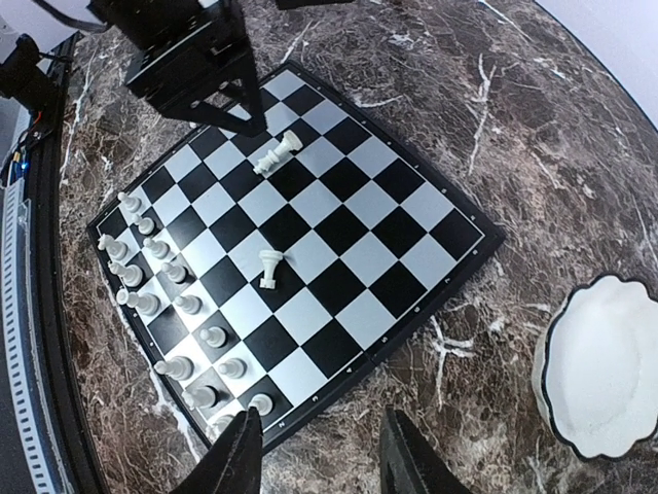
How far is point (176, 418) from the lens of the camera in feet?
0.84

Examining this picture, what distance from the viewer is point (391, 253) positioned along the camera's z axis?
26.0 centimetres

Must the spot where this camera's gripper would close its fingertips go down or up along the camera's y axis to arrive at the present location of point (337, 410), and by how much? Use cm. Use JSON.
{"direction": "down", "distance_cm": 6.9}

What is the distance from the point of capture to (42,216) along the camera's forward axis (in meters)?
0.35

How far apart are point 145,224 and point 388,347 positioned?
0.23 m

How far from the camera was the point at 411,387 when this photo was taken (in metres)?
0.24

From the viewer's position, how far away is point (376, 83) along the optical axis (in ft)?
1.10

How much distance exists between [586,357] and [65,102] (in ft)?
2.38

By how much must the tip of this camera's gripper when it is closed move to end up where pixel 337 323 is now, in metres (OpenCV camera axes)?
(0.013, 0.003, 0.156)

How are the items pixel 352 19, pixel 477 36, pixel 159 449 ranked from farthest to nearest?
pixel 352 19, pixel 477 36, pixel 159 449

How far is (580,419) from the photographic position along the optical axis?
0.20 metres

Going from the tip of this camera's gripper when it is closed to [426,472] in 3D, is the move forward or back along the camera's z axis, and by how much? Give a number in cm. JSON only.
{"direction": "back", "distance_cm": 3.2}

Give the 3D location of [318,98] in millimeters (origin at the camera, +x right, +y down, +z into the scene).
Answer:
(-1, -143, 318)

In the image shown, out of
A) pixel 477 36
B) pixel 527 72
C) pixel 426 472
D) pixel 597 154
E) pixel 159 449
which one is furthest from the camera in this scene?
pixel 477 36

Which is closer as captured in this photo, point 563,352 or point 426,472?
point 426,472

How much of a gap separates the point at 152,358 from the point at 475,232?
0.914ft

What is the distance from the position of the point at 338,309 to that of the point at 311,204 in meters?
0.09

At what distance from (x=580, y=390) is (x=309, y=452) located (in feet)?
0.72

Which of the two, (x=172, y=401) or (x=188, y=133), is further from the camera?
(x=188, y=133)

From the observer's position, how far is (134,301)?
0.25 m

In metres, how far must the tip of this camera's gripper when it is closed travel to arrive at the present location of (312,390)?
0.15

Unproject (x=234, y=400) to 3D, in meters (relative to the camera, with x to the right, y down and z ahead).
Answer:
(-0.063, 0.114, 0.241)

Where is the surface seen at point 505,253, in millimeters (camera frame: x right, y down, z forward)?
(153, 5, 263)

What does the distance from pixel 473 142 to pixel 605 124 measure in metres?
0.18

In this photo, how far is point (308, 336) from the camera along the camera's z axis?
25.0 centimetres

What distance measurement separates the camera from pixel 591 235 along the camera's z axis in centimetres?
25.4

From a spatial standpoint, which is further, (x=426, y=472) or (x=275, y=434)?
(x=275, y=434)
